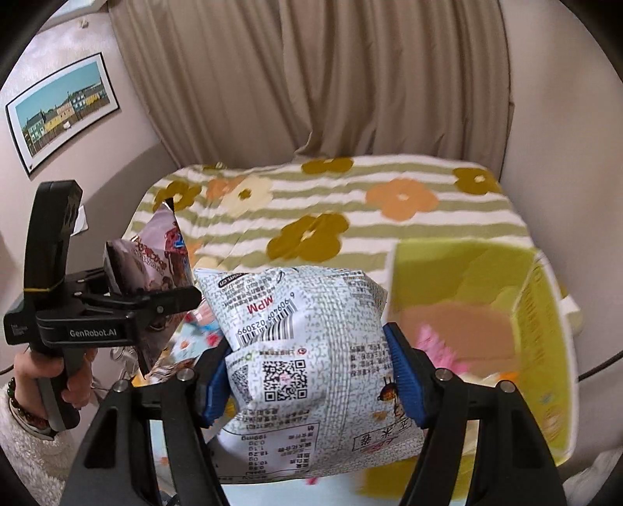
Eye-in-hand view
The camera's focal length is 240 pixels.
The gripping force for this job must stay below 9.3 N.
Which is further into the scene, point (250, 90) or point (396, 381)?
Point (250, 90).
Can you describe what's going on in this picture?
A black gripper with blue pads holds a printed packet in front of a bed, while a hand at the left holds another black gripper with a shiny packet near it.
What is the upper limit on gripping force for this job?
9.3 N
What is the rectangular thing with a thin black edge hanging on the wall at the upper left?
It is a framed picture of a row of houses.
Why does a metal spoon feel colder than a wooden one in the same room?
Metal conducts heat away from your hand faster than wood does.
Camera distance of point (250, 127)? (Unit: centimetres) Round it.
121 cm.
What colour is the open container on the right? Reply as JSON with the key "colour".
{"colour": "yellow-green"}
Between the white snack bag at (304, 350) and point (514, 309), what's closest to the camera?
The white snack bag at (304, 350).
